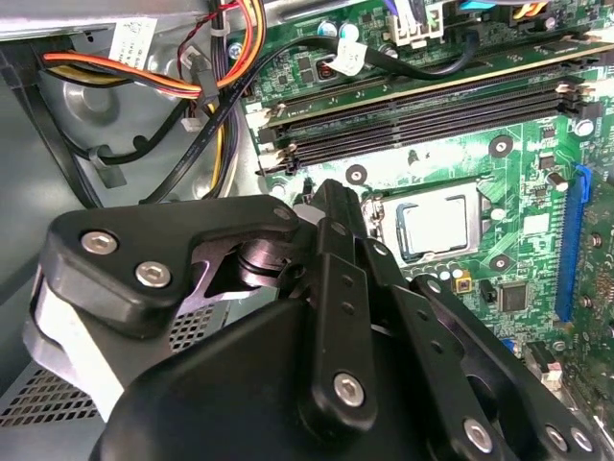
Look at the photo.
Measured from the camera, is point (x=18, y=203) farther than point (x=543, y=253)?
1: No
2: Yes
1
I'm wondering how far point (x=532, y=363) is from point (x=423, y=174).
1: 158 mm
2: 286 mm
1
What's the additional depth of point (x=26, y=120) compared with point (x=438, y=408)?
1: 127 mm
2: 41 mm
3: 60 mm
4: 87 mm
1
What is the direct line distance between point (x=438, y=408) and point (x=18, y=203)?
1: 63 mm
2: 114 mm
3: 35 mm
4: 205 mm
4
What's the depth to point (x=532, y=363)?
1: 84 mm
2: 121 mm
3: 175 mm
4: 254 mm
4
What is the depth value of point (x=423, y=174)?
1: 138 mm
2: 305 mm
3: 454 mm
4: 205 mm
4
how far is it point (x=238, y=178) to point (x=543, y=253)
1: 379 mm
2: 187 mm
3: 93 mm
2
